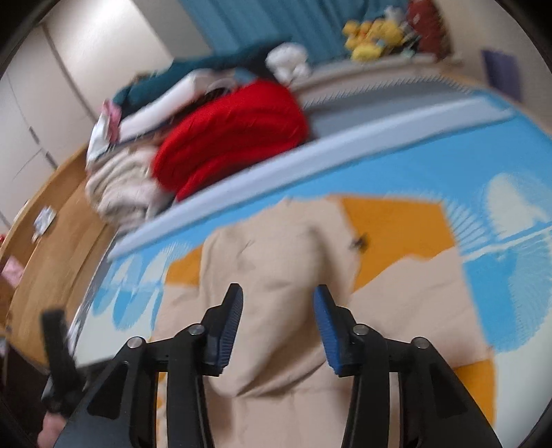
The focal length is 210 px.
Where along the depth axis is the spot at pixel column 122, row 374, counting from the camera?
approx. 0.050 m
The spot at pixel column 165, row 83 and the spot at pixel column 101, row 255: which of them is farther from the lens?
the spot at pixel column 101, row 255
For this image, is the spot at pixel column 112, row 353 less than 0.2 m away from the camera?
no
